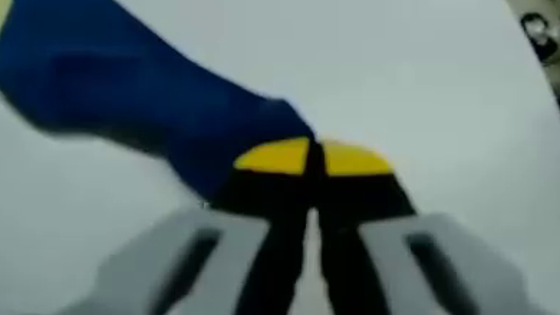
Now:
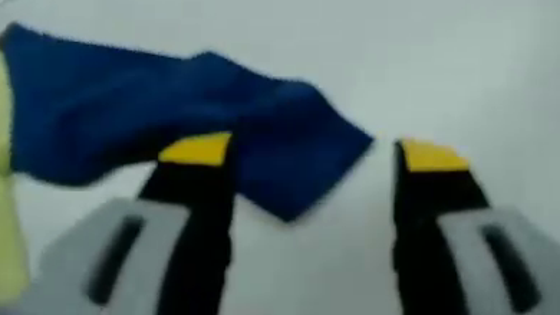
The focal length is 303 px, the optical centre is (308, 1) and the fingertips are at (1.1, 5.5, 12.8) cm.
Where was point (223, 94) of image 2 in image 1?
[210, 112]
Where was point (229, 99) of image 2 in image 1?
[212, 118]
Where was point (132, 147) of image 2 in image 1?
[109, 124]
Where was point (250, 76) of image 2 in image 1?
[239, 96]
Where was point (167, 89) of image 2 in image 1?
[163, 85]
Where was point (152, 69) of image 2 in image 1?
[154, 54]
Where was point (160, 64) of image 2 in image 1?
[164, 53]
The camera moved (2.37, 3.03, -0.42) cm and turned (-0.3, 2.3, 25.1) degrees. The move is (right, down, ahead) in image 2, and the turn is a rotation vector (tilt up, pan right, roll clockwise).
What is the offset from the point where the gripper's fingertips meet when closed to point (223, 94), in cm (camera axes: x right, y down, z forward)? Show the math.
Same point in image 1: (210, 112)
Lens distortion: too large to triangulate
Estimated depth ≈ 17.2 cm
Right of the camera ≈ -5.1 cm
Down from the camera ≈ 5.6 cm
Offset = (right, down, depth) - fingertips = (-5.1, 5.6, 17.2) - (1.1, 5.5, 12.8) = (-6.2, 0.1, 4.4) cm
Would the fingertips close on that exact spot? no
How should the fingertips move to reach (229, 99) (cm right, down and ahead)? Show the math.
Same point in image 1: (212, 118)
Lens distortion: too large to triangulate
Estimated depth ≈ 16.9 cm
Right of the camera ≈ -4.7 cm
Down from the camera ≈ 5.9 cm
Offset = (right, down, depth) - fingertips = (-4.7, 5.9, 16.9) - (1.1, 5.5, 12.8) = (-5.8, 0.4, 4.1) cm
Would the fingertips close on that exact spot? no
